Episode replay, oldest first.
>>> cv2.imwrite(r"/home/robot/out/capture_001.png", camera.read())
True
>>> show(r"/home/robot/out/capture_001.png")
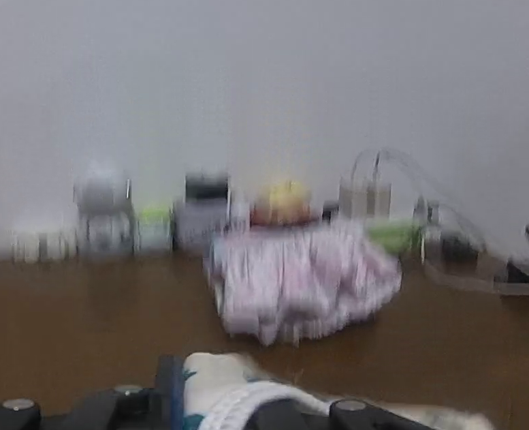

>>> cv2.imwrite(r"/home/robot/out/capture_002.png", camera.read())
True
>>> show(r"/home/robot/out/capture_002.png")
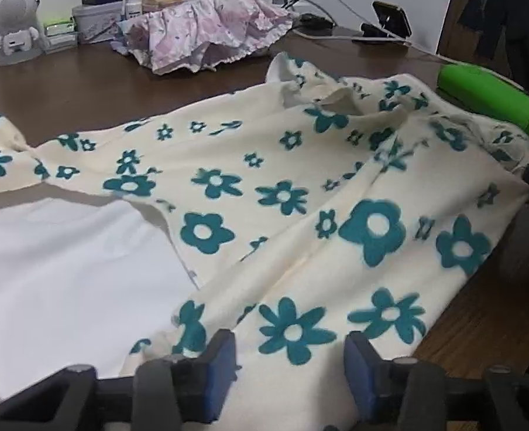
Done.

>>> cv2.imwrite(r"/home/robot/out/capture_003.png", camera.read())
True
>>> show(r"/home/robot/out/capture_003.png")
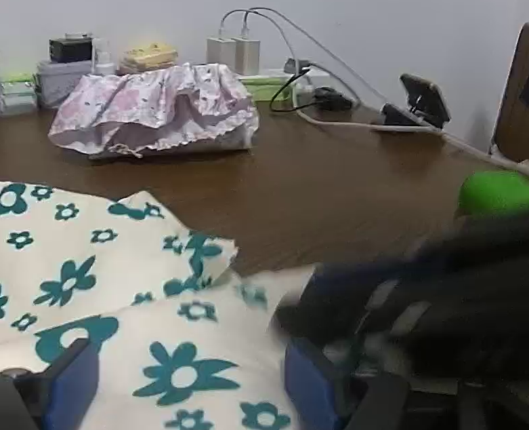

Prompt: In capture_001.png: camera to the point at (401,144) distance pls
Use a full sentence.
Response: The estimated depth of the point at (401,144) from the camera is 892 millimetres.

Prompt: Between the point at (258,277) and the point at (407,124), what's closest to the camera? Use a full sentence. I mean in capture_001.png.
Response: Checking the point at (258,277) against the point at (407,124), the one with less depth is the point at (258,277).

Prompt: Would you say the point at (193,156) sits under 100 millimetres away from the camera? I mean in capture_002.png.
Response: no

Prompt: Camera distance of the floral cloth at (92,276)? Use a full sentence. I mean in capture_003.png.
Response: The camera is separated from the floral cloth at (92,276) by 227 millimetres.

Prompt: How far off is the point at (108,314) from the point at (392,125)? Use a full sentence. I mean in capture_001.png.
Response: The actual distance between the point at (392,125) and the point at (108,314) is close to 598 millimetres.

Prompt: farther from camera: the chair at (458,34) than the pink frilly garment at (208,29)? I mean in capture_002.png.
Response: yes

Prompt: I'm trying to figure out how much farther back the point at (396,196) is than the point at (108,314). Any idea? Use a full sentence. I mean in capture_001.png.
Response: Depth-wise, the point at (396,196) exceeds the point at (108,314) by 386 millimetres.

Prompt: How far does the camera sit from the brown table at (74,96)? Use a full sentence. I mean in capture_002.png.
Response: The depth of the brown table at (74,96) is 432 millimetres.

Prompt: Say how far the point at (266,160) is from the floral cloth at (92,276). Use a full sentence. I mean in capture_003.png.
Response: The distance of the point at (266,160) from the floral cloth at (92,276) is about 294 millimetres.

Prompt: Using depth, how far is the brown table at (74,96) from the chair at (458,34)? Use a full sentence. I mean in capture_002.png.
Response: In the real scene, the brown table at (74,96) and the chair at (458,34) are separated by 942 millimetres, point to point.

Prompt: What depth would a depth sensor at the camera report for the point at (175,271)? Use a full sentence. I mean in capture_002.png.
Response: The estimated depth of the point at (175,271) from the camera is 204 millimetres.

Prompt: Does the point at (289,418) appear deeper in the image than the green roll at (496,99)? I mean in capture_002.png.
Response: no

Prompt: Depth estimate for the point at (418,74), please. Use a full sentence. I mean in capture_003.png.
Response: In camera coordinates, the point at (418,74) has a depth of 1056 millimetres.

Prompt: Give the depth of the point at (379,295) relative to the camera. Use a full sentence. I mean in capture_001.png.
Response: The camera sees the point at (379,295) at a depth of 487 millimetres.

